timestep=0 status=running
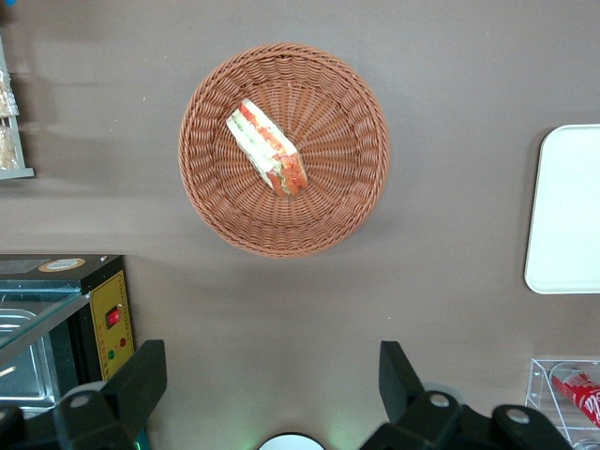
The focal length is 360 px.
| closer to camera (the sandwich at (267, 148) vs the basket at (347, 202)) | the sandwich |
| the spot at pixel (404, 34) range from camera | 510 millimeters |
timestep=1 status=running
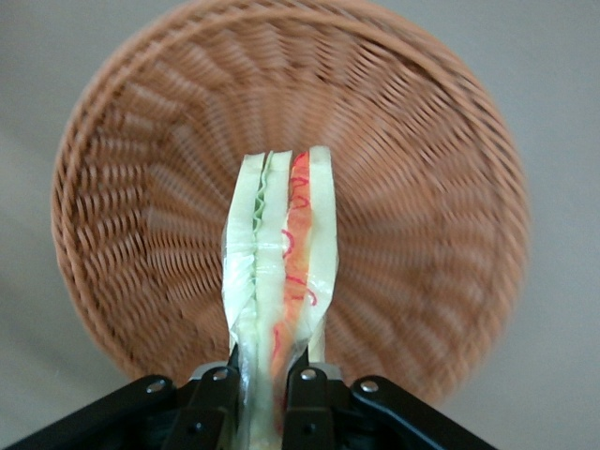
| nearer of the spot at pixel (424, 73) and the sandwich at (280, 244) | the sandwich at (280, 244) |
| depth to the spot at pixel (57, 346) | 326 millimeters |
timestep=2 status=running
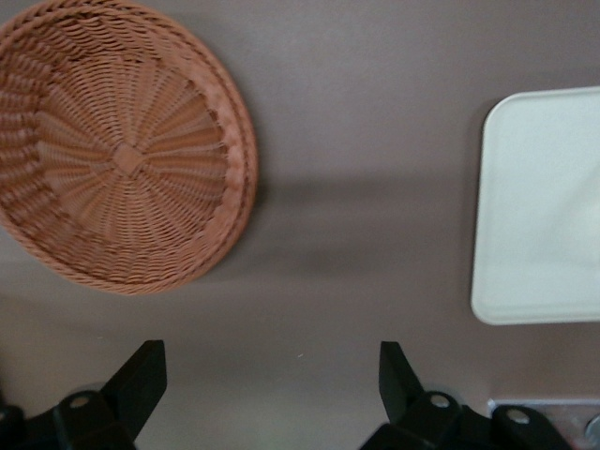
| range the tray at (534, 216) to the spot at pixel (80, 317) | 583 millimeters |
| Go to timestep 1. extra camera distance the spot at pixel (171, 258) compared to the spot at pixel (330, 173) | 117 millimeters |
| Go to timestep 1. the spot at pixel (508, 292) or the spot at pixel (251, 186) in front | the spot at pixel (251, 186) |
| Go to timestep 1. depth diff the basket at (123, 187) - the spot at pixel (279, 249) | 113 millimeters |
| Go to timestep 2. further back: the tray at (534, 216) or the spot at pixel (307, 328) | the spot at pixel (307, 328) |
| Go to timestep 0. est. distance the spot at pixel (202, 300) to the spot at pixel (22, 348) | 268 millimeters |
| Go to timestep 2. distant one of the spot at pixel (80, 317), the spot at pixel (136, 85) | the spot at pixel (80, 317) |
